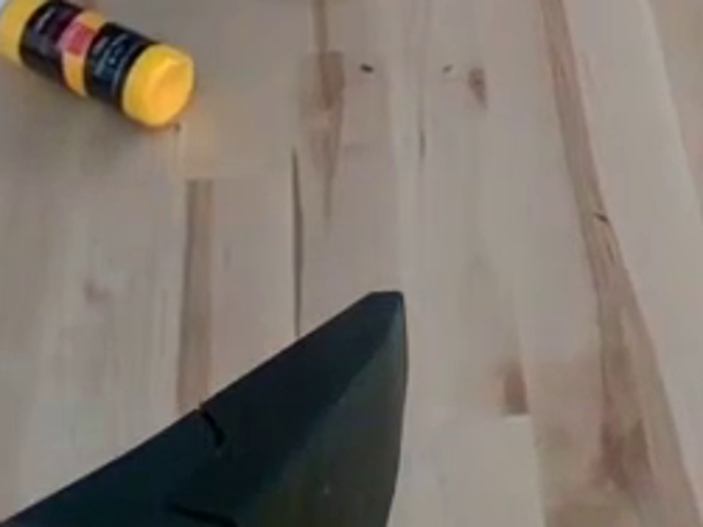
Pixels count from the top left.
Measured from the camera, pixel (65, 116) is 0.418 meters away.
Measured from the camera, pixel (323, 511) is 0.079 meters away.
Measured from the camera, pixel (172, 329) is 0.377 meters away.
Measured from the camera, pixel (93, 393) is 0.368 meters away.
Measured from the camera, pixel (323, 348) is 0.092 meters away.
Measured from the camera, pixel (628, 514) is 0.337 meters away.
